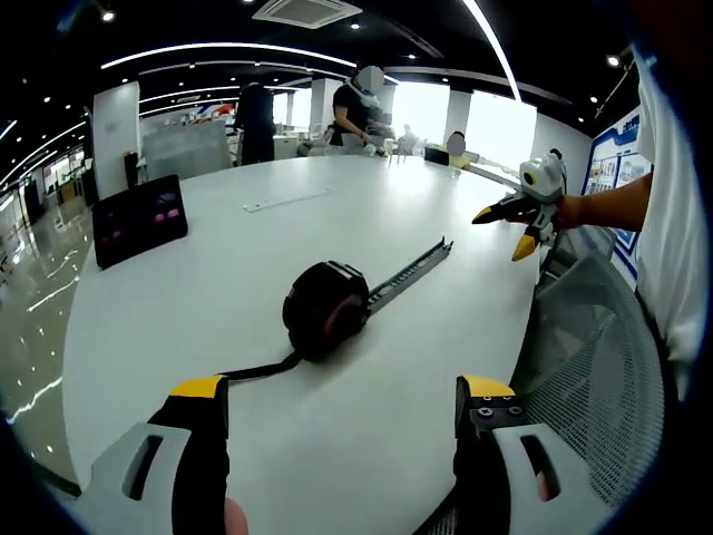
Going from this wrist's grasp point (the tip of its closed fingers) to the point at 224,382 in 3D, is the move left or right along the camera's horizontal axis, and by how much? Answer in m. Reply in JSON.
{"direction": "left", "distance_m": 0.065}

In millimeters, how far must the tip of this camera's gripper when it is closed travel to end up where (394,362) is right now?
133

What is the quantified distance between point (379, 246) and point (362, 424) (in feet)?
1.035

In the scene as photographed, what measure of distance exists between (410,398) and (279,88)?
7737mm

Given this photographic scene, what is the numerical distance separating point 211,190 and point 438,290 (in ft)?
2.525

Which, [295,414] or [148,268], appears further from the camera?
[148,268]

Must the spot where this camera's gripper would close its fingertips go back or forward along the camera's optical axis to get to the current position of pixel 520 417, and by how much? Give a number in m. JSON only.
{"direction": "back", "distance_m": 0.055}

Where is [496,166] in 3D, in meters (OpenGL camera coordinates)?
(3.375, 2.418, -4.292)

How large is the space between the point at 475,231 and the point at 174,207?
28.72 inches

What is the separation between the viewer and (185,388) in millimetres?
77

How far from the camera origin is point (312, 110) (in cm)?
530.5

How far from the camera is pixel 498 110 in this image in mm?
3646

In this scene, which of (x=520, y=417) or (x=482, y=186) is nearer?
(x=520, y=417)

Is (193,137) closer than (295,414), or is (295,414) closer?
(295,414)

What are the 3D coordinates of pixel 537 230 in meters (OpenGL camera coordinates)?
(0.316, 0.069, -0.301)

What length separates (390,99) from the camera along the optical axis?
5072mm

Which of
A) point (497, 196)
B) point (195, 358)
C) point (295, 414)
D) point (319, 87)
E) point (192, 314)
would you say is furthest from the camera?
point (319, 87)

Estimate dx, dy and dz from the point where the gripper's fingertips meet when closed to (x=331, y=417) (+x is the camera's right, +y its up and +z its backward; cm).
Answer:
(-2.0, -7.2, -6.6)

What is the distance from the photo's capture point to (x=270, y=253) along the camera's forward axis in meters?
0.382

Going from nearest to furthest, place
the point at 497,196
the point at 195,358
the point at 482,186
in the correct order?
the point at 195,358 < the point at 497,196 < the point at 482,186

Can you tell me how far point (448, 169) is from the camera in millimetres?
1567

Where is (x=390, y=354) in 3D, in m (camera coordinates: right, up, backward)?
(0.044, -0.091, -0.244)

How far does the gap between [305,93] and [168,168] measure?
6.373 metres

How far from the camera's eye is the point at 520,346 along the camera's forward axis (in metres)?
0.250

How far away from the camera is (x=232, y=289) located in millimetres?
303

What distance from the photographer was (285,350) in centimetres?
23.1

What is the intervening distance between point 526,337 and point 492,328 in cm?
7.1
